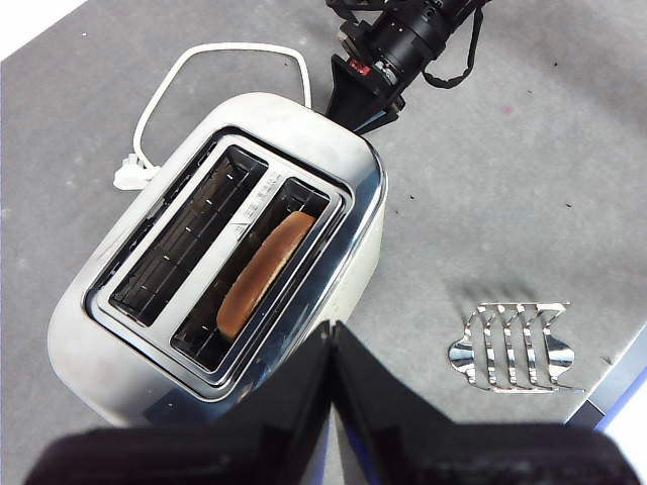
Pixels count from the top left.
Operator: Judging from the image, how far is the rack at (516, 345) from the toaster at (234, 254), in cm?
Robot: Approximately 30.0 cm.
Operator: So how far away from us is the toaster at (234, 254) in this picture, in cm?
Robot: Approximately 31.5 cm.
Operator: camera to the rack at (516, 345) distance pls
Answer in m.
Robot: Approximately 0.454 m.
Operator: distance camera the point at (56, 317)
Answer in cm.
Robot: Approximately 30.3 cm.
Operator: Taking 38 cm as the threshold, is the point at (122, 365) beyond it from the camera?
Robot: No.
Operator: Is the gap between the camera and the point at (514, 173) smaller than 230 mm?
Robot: No.
